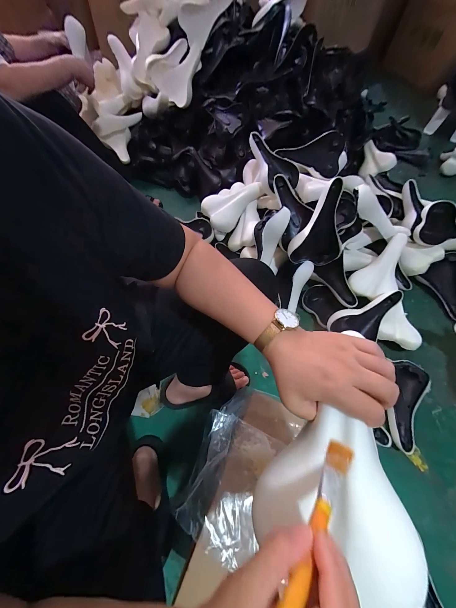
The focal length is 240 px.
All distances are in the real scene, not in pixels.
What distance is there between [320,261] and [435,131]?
1567 millimetres

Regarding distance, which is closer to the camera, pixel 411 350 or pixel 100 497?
pixel 100 497

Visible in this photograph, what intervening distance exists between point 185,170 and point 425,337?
116.7 centimetres

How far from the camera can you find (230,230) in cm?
92.4

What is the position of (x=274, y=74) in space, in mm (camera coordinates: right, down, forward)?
(185, -921, 942)

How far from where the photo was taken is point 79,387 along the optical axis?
0.247 metres

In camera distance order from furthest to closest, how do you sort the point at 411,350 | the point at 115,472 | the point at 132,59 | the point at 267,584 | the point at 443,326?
1. the point at 132,59
2. the point at 443,326
3. the point at 411,350
4. the point at 115,472
5. the point at 267,584

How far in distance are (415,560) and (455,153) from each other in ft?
5.640

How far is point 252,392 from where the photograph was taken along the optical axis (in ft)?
1.580

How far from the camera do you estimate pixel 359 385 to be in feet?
0.773

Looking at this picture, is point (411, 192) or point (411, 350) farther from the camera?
point (411, 192)

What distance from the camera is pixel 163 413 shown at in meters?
0.689

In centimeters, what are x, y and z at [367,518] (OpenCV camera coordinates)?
(13.4, 20.7, 22.7)

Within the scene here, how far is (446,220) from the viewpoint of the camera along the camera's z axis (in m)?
0.844

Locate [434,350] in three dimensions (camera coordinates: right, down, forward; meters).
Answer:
(0.708, 0.159, 0.806)

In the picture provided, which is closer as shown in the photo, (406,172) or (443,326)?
(443,326)

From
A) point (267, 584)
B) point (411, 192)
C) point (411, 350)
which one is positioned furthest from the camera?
point (411, 192)

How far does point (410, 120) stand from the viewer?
1432 millimetres

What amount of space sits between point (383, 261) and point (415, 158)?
895 millimetres

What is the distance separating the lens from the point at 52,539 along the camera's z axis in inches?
11.26

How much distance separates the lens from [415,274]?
35.00 inches

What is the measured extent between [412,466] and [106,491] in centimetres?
76.2

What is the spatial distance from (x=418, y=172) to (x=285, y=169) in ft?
2.881
